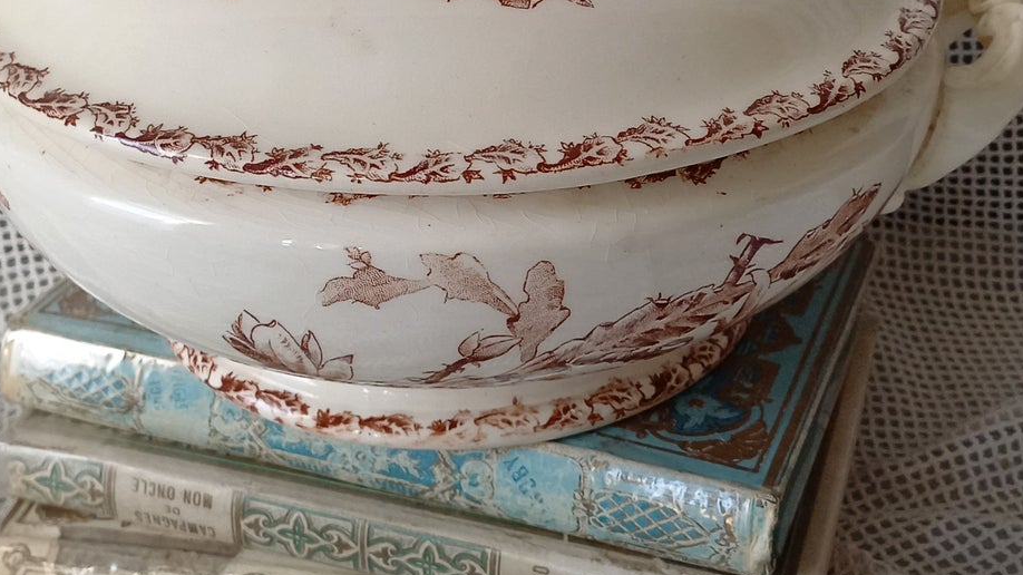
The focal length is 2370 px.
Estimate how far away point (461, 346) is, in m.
0.577
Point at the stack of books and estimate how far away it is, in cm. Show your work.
Pixel: (438, 532)
Opposite edges: (12, 506), (830, 532)
Size in pixels = sqrt((830 - 12)^2 + (532 - 506)^2) = 818 px
True size: about 22.7 cm
Distance = focal length * true size / size in pixels = 2370 * 22.7 / 818 = 65.8 cm
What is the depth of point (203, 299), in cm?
58.1
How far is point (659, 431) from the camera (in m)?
0.647
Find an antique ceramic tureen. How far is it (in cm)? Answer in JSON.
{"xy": [457, 89], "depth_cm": 55.4}
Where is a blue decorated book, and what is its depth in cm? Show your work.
Pixel: (561, 487)
Opposite edges: (7, 397), (818, 448)
Size in pixels = sqrt((818 - 7)^2 + (448 - 397)^2) = 813 px
True size: about 22.5 cm
Distance = focal length * true size / size in pixels = 2370 * 22.5 / 813 = 65.6 cm
